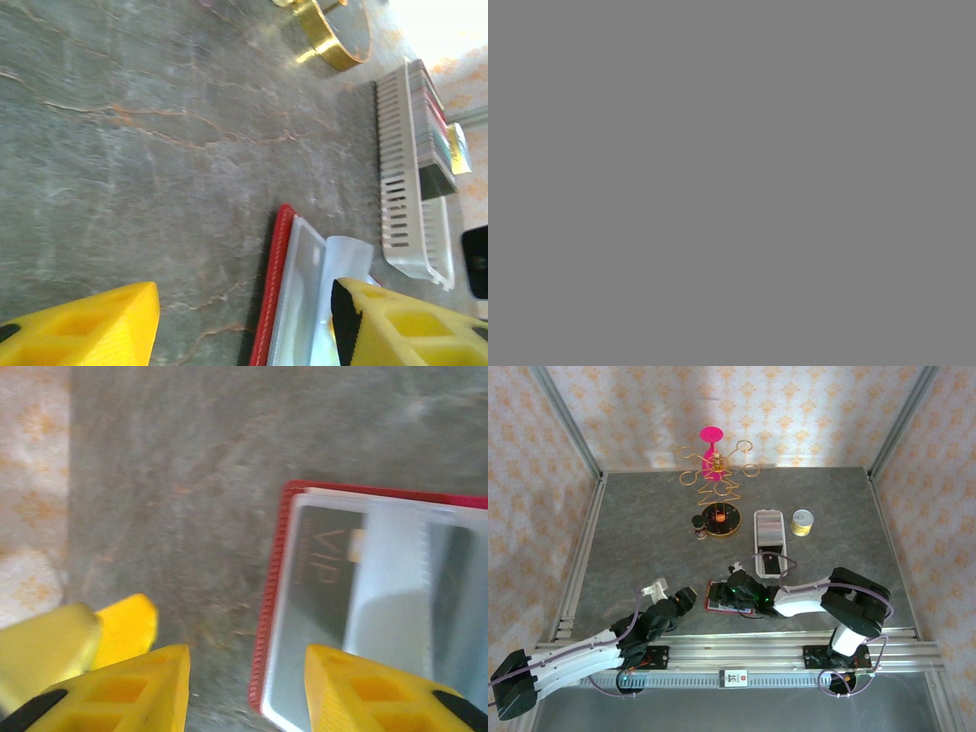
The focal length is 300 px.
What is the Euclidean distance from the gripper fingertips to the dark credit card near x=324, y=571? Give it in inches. The gap is 1.6 inches.
